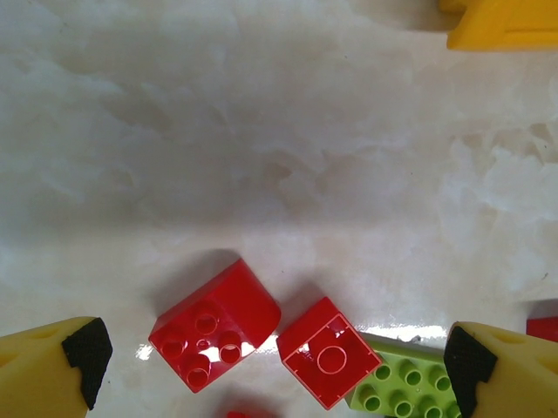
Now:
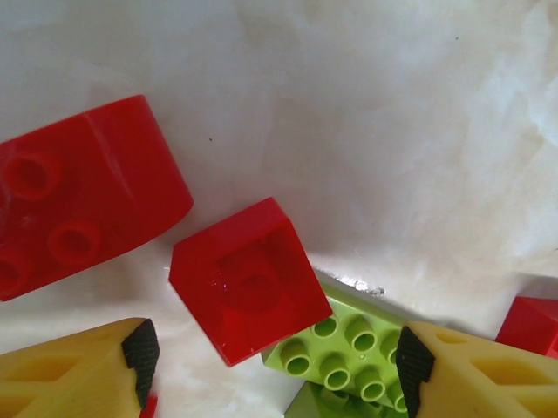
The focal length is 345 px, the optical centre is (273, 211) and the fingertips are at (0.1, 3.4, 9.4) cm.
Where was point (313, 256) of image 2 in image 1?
[362, 326]
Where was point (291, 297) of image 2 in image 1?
[354, 357]
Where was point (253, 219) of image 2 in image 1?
[318, 314]
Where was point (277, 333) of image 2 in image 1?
[351, 383]
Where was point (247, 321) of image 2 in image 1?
[331, 377]
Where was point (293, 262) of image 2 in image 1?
[349, 336]
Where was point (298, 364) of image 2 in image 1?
[372, 402]
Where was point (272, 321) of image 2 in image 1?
[346, 375]
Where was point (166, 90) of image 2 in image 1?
[254, 252]
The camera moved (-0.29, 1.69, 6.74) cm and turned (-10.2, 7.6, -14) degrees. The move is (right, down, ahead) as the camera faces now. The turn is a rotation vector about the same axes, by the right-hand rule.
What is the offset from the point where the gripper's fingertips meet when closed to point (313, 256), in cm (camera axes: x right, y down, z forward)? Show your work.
Same point in image 1: (362, 326)
Lens distortion: small, but there's too little parallax to triangulate reliably
Depth by eye ~ 11.3 cm
Right of the camera = (x - centre x) * depth / focal length = (313 - 273) * 11.3 / 345 = 1.3 cm
Down from the camera = (y - centre y) * depth / focal length = (256 - 211) * 11.3 / 345 = 1.5 cm
Offset = (right, down, depth) - fingertips = (1.3, 1.5, 11.3) - (0.1, 3.4, 9.4) = (1.2, -1.9, 1.9) cm
Would closing now pinch that exact spot? no
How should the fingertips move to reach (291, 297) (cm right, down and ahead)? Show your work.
Same point in image 1: (354, 357)
Lens distortion: small, but there's too little parallax to triangulate reliably
Depth by eye ~ 9.0 cm
Right of the camera = (x - centre x) * depth / focal length = (291 - 273) * 9.0 / 345 = 0.5 cm
Down from the camera = (y - centre y) * depth / focal length = (297 - 211) * 9.0 / 345 = 2.2 cm
Offset = (right, down, depth) - fingertips = (0.5, 2.2, 9.0) - (0.1, 3.4, 9.4) = (0.4, -1.2, -0.4) cm
Would closing now pinch that exact spot? maybe
